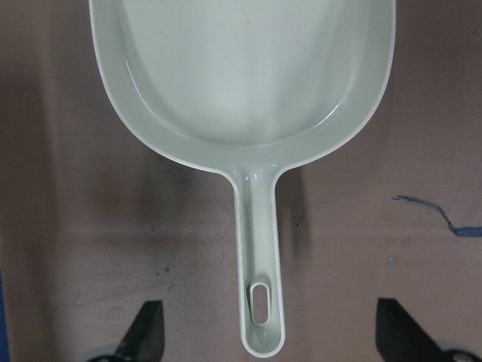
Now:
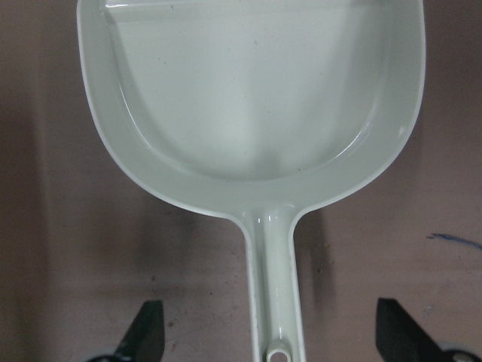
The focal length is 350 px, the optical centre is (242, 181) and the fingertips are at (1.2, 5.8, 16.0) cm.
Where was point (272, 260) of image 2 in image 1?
[257, 210]
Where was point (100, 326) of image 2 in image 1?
[105, 270]
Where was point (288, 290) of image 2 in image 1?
[269, 235]
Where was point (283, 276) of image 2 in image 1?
[265, 223]
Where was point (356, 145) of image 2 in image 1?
[334, 117]
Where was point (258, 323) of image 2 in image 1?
[243, 260]
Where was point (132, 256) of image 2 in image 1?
[134, 210]
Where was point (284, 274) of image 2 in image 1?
[266, 221]
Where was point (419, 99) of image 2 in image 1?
[387, 77]
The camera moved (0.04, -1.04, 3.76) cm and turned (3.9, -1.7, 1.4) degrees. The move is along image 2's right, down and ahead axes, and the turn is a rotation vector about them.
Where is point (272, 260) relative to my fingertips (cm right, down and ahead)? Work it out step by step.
In image 1: (257, 210)
Lens distortion: small
Corrected for the turn = (257, 210) rotated by (-3.9, 1.7, -1.4) degrees = (269, 234)
Parallax in y = 234 - 260 = -26 px
Pixels from centre = 234 - 181 = 53 px
Depth = (focal length * move down - pixels from centre * move ahead) / parallax = (350 * (-1.04) - 53 * 3.76) / (-26) = (-364 - 199.28) / (-26) = -563.28 / (-26) = 21.7 cm
Right of the camera = (x - centre x) * depth / focal length = (272 - 242) * 21.7 / 350 = 1.9 cm
Down from the camera = (y - centre y) * depth / focal length = (260 - 181) * 21.7 / 350 = 4.9 cm
Offset = (right, down, depth) - fingertips = (1.9, 4.9, 21.7) - (1.2, 5.8, 16.0) = (0.7, -0.9, 5.7) cm
If I closed now, would that point be between the fingertips? no
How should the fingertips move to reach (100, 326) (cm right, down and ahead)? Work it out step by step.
In image 1: (105, 270)
Lens distortion: small
Corrected for the turn = (105, 270) rotated by (-3.9, 1.7, -1.4) degrees = (117, 298)
Parallax in y = 298 - 326 = -28 px
Pixels from centre = 298 - 181 = 117 px
Depth = (focal length * move down - pixels from centre * move ahead) / parallax = (350 * (-1.04) - 117 * 3.76) / (-28) = (-364 - 439.92) / (-28) = -803.92 / (-28) = 28.7 cm
Right of the camera = (x - centre x) * depth / focal length = (100 - 242) * 28.7 / 350 = -11.6 cm
Down from the camera = (y - centre y) * depth / focal length = (326 - 181) * 28.7 / 350 = 11.9 cm
Offset = (right, down, depth) - fingertips = (-11.6, 11.9, 28.7) - (1.2, 5.8, 16.0) = (-12.8, 6.1, 12.7) cm
If I closed now, would that point be between the fingertips? no
